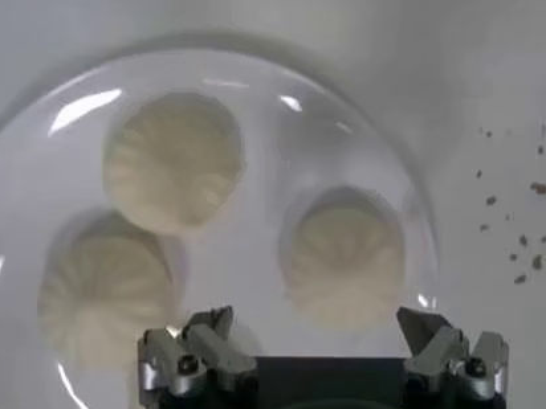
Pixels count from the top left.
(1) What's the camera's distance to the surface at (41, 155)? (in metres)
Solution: 0.276 m
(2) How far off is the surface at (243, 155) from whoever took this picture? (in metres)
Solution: 0.298 m
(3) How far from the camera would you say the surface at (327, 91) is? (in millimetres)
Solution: 283 mm
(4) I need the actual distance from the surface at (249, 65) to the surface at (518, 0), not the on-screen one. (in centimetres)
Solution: 21.5 cm
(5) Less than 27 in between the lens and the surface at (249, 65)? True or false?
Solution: True
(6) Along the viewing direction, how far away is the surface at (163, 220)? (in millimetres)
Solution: 289 mm
